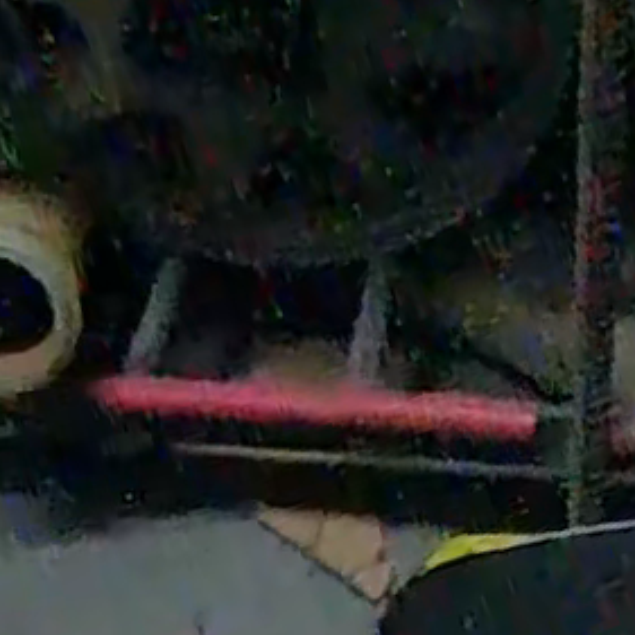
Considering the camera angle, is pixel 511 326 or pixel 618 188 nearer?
pixel 618 188

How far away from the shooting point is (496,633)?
53.3 centimetres

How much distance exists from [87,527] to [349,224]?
0.874 ft

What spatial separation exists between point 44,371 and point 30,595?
15.2cm

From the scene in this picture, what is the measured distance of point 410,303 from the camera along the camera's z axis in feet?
2.674

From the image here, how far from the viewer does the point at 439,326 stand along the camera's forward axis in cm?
82.9

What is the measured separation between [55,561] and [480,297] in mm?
317

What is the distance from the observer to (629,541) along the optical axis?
528 millimetres

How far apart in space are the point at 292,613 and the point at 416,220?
250mm

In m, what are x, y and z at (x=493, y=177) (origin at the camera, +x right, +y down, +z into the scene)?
(0.098, -0.078, 0.743)

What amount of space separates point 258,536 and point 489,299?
0.209 m

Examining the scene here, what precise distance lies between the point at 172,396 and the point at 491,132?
0.770 feet

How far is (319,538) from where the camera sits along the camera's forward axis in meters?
0.836

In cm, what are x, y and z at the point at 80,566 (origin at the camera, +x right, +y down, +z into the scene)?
(-14.9, 15.8, 86.0)

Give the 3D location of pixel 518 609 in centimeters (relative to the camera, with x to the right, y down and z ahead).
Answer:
(8.1, 11.8, 53.3)

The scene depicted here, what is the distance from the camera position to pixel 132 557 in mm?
855

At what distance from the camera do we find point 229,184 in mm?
733

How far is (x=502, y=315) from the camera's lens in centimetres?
82.9

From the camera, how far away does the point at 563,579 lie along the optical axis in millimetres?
531
